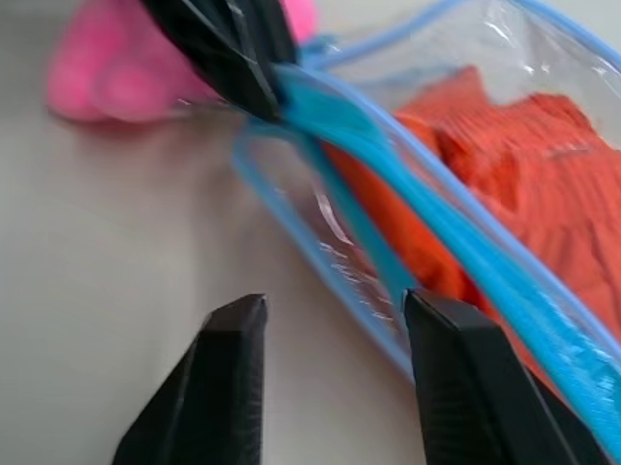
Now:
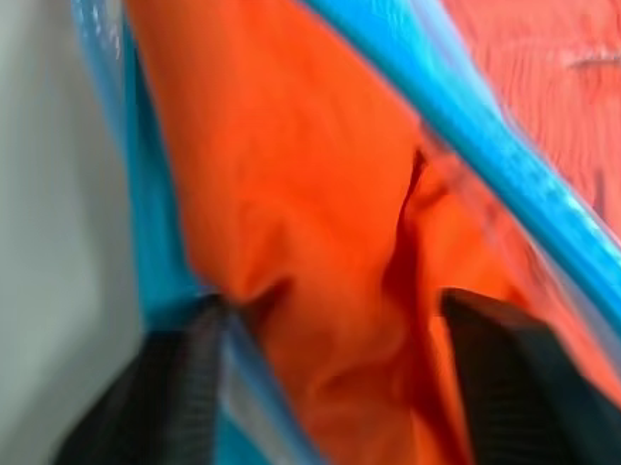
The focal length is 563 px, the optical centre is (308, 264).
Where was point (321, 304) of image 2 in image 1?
hidden
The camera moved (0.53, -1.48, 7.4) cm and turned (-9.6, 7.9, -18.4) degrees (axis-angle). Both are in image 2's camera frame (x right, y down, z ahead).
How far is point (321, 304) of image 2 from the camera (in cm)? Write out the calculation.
Same point in image 1: hidden, so can't triangulate
Estimated depth ≈ 9.8 cm
